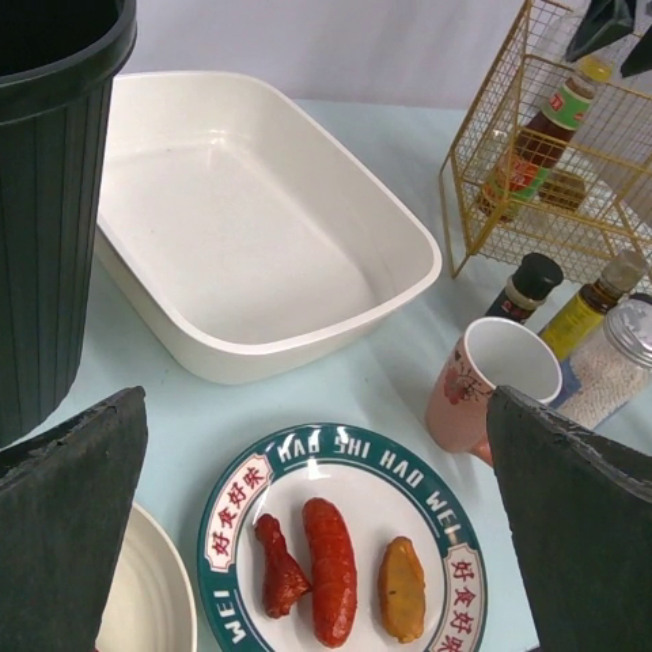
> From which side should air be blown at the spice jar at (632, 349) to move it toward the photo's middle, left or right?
right
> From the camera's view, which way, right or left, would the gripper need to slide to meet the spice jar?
right
